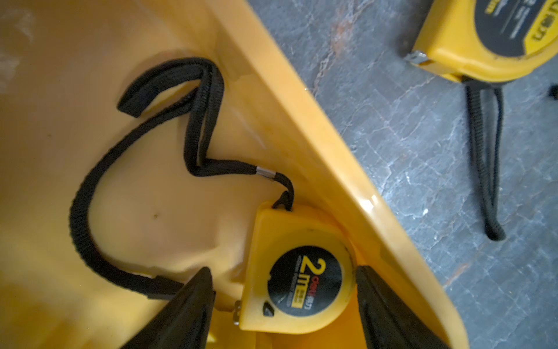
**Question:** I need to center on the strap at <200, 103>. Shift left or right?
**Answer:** left

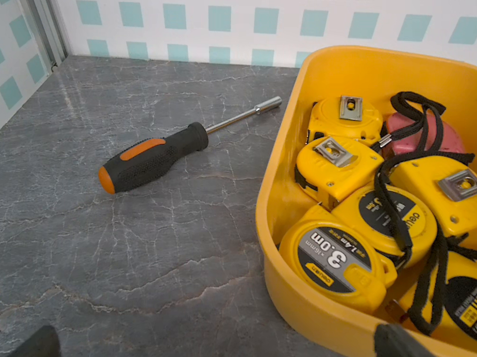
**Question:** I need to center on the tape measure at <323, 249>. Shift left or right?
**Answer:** right

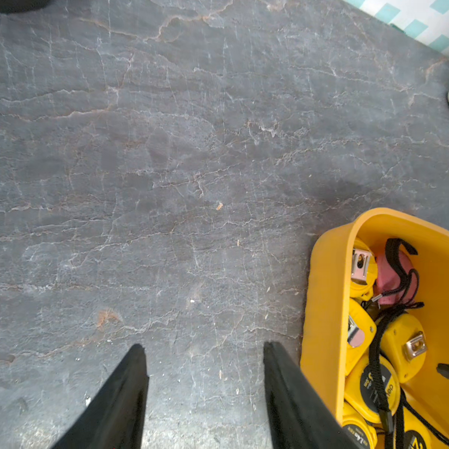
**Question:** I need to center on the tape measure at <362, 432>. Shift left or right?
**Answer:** right

